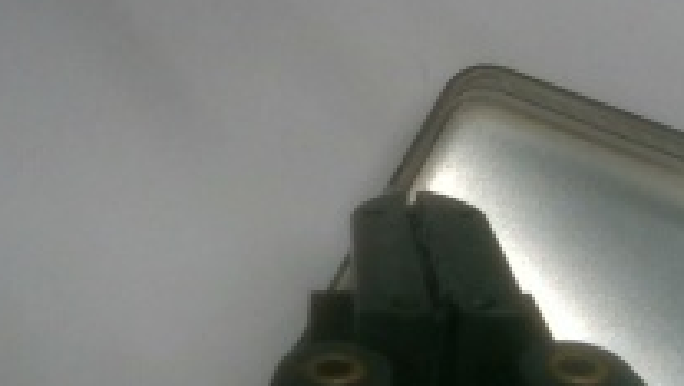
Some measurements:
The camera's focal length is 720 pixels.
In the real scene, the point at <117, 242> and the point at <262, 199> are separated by 3 centimetres, point to point.
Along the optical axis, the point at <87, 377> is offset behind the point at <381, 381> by 5 centimetres.
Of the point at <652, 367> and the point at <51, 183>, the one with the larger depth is the point at <51, 183>.
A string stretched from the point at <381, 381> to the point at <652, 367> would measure 7 centimetres.
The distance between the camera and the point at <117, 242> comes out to 13 centimetres.
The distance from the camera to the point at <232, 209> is 14 centimetres.
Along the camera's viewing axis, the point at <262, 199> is 14 centimetres out.
